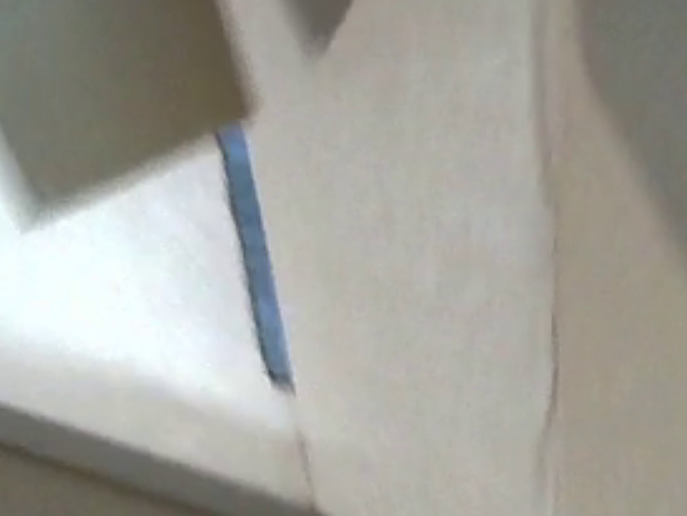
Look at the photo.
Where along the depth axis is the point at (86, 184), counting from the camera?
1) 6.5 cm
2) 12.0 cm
2) 12.0 cm
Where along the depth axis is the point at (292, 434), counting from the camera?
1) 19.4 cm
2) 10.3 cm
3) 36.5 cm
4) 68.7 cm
1) 19.4 cm
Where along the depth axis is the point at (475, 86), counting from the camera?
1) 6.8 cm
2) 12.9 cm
2) 12.9 cm
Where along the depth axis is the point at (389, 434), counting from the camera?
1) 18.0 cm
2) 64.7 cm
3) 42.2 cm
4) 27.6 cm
1) 18.0 cm
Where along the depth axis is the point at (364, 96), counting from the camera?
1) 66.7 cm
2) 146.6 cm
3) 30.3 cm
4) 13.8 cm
4) 13.8 cm
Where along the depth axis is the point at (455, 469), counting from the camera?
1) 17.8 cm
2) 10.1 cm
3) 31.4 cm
1) 17.8 cm
